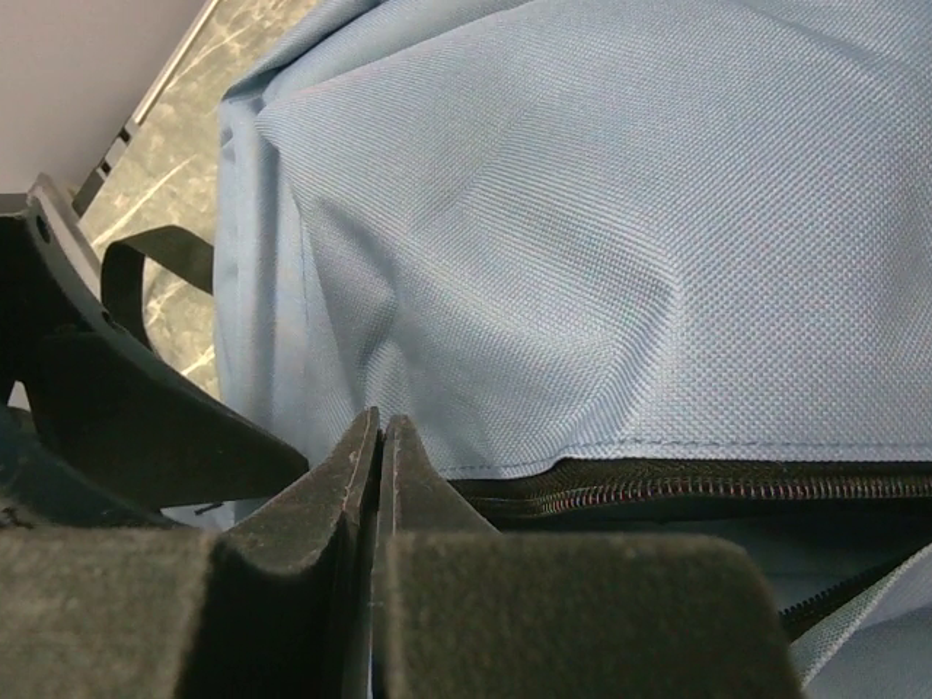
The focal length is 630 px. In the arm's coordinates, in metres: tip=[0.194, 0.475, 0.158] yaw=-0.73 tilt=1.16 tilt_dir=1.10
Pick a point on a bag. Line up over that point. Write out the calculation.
Bag: pixel (618, 232)
Spot straight below the gripper: (445, 435)
Offset right in the picture ≈ 0.052 m
Offset up in the picture ≈ 0.045 m
Picture right, in the arm's axes = (cos(yaw), sin(yaw)) = (cos(-0.73), sin(-0.73)) = (0.745, -0.667)
Picture up, in the arm's axes = (-sin(yaw), cos(yaw)) = (0.667, 0.745)
Move = offset right * picture right + offset up * picture up = 0.052 * (0.745, -0.667) + 0.045 * (0.667, 0.745) = (0.069, -0.001) m
Goal = tip + move = (0.194, 0.475) + (0.069, -0.001) = (0.263, 0.474) m
Distance to move = sqrt(0.069^2 + (-0.001)^2) = 0.069 m
Lined up before moving (within 0.02 m)? 0.069 >= 0.02, so no
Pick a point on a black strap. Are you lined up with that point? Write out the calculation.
Black strap: pixel (172, 246)
Spot straight below the gripper: (445, 435)
Offset right in the picture ≈ -0.246 m
Offset up in the picture ≈ 0.138 m
Picture right, in the arm's axes = (cos(yaw), sin(yaw)) = (cos(-0.73), sin(-0.73)) = (0.745, -0.667)
Picture up, in the arm's axes = (-sin(yaw), cos(yaw)) = (0.667, 0.745)
Move = offset right * picture right + offset up * picture up = -0.246 * (0.745, -0.667) + 0.138 * (0.667, 0.745) = (-0.091, 0.267) m
Goal = tip + move = (0.194, 0.475) + (-0.091, 0.267) = (0.103, 0.742) m
Distance to move = sqrt((-0.091)^2 + 0.267^2) = 0.282 m
Lined up (within 0.02 m)? 0.282 >= 0.02, so no
